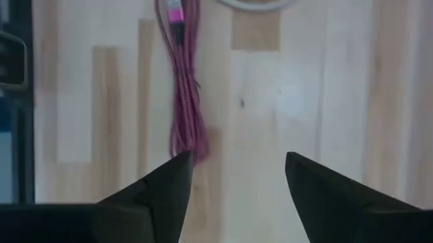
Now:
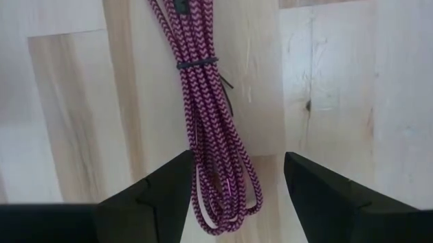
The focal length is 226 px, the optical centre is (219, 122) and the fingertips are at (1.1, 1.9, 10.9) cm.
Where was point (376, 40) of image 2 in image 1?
[279, 73]
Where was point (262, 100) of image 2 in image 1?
[217, 97]
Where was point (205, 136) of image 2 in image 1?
[183, 112]
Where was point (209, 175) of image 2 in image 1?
[182, 133]
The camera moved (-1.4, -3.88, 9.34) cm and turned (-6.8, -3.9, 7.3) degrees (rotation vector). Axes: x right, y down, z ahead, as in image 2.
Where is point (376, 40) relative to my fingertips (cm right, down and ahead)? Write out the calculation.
Same point in image 1: (279, 73)
Lens distortion: small
Corrected for the turn = (279, 73) rotated by (6.8, 3.9, -7.3) degrees = (289, 34)
Shift in x = 289 − 376 = -87 px
Pixels from centre = 289 − 219 = 70 px
Depth = (focal length × move right − pixels from centre × move ahead) / shift = (226 × (-1.4) − 70 × 9.34) / (-87) = (-316.4 − 653.8) / (-87) = -970.2 / (-87) = 11.2 cm
Right of the camera = (x − centre x) × depth / focal length = (376 − 219) × 11.2 / 226 = 7.8 cm
Down from the camera = (y − centre y) × depth / focal length = (40 − 122) × 11.2 / 226 = -4.1 cm
From the fingertips = (right, down, depth) − fingertips = (7.8, -4.1, 11.2) − (1.1, 1.9, 10.9) = (6.7, -6.0, 0.3) cm
If I closed now, would that point be between the fingertips? no
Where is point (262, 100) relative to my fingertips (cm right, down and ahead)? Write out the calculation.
Same point in image 1: (217, 97)
Lens distortion: small
Corrected for the turn = (217, 97) rotated by (6.8, 3.9, -7.3) degrees = (228, 69)
Shift in x = 228 − 262 = -34 px
Pixels from centre = 228 − 219 = 9 px
Depth = (focal length × move right − pixels from centre × move ahead) / shift = (226 × (-1.4) − 9 × 9.34) / (-34) = (-316.4 − 84.06) / (-34) = -400.46 / (-34) = 11.8 cm
Right of the camera = (x − centre x) × depth / focal length = (262 − 219) × 11.8 / 226 = 2.2 cm
Down from the camera = (y − centre y) × depth / focal length = (100 − 122) × 11.8 / 226 = -1.1 cm
From the fingertips = (right, down, depth) − fingertips = (2.2, -1.1, 11.8) − (1.1, 1.9, 10.9) = (1.1, -3.0, 0.9) cm
If I closed now, would that point be between the fingertips? no
